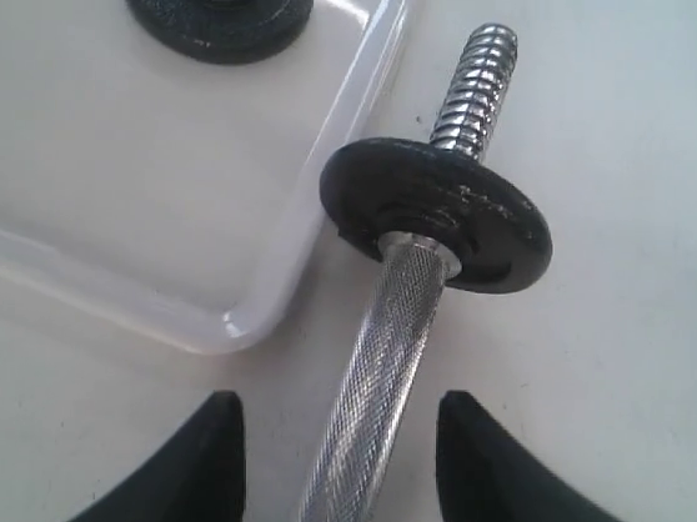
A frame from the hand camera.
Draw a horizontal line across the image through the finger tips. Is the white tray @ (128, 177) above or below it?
Above.

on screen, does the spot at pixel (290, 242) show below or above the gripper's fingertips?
Above.

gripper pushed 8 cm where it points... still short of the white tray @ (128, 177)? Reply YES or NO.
YES.

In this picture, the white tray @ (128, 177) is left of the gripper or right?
Left.

